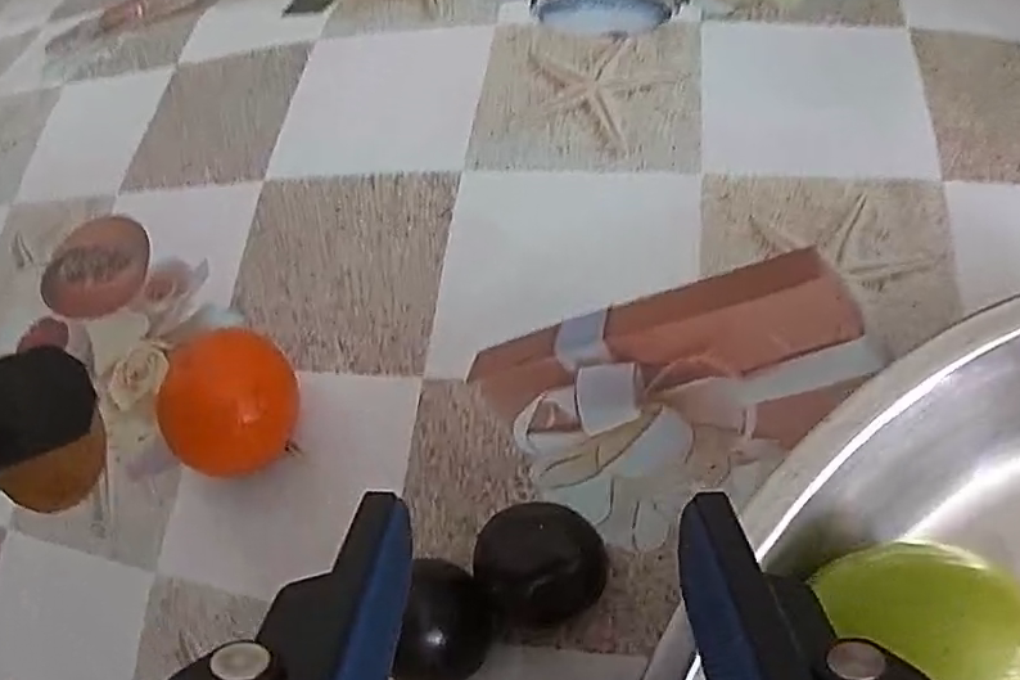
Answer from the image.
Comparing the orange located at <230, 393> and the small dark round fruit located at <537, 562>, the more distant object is the orange.
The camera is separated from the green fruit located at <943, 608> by eleven centimetres.
